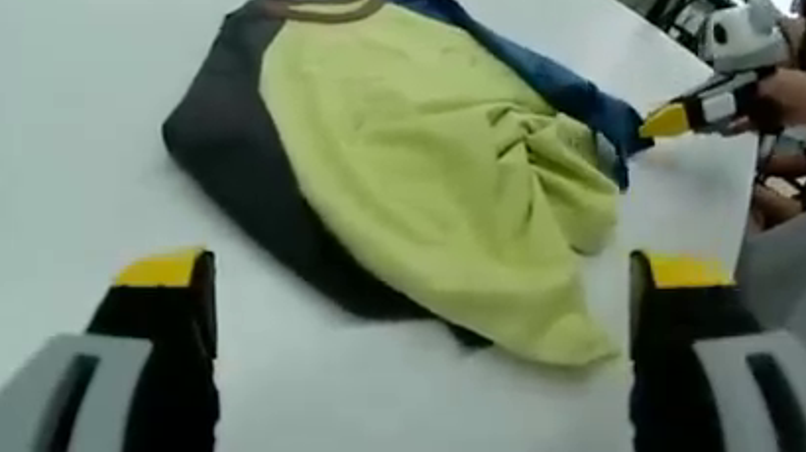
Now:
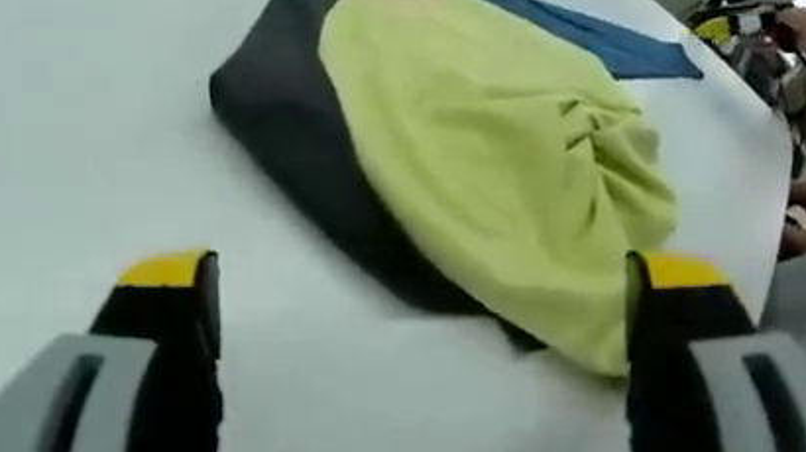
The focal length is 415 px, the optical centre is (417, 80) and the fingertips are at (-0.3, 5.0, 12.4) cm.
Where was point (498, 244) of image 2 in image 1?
[435, 250]
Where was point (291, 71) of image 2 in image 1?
[236, 108]
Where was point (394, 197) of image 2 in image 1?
[333, 217]
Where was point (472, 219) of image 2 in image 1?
[409, 229]
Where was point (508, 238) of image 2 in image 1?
[444, 244]
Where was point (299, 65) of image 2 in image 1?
[242, 102]
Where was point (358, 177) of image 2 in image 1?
[299, 202]
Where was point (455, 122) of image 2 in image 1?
[389, 141]
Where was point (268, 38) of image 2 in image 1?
[213, 79]
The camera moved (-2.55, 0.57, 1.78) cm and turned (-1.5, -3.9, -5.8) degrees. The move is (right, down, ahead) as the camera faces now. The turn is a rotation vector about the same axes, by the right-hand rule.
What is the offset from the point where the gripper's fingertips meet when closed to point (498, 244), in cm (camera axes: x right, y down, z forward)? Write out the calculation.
Same point in image 1: (435, 250)
Lens distortion: too large to triangulate
Depth ≈ 18.3 cm
Right of the camera ≈ 3.8 cm
Down from the camera ≈ 7.8 cm
From the fingertips = (right, down, depth) - fingertips = (3.8, 7.8, 18.3) - (-0.3, 5.0, 12.4) = (4.1, 2.8, 5.9) cm
Would closing now pinch that exact spot? no
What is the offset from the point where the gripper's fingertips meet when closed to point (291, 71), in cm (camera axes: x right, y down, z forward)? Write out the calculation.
Same point in image 1: (236, 108)
Lens distortion: too large to triangulate
Depth ≈ 22.7 cm
Right of the camera ≈ -7.1 cm
Down from the camera ≈ -0.5 cm
From the fingertips = (right, down, depth) - fingertips = (-7.1, -0.5, 22.7) - (-0.3, 5.0, 12.4) = (-6.8, -5.5, 10.3) cm
Would closing now pinch that exact spot? no
